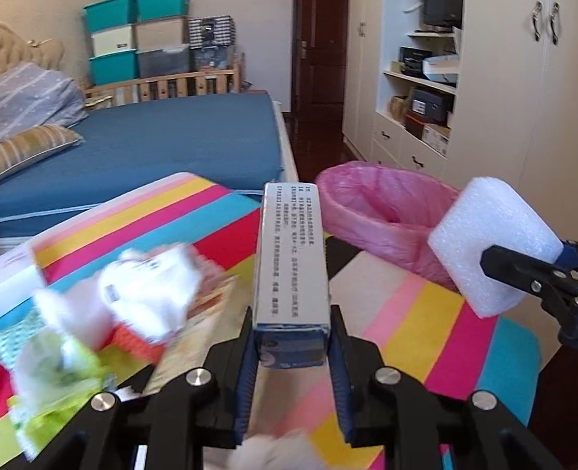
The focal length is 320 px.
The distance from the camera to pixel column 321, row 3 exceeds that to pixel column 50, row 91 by 1.7m.
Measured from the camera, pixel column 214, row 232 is 0.4m away.
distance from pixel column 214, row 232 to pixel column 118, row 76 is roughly 3.5m
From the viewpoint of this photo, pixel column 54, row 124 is 1.1m away.
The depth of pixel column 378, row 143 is 2.1m.
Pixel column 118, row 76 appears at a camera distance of 2.8m.
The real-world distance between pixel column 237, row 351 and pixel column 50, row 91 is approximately 2.2m.
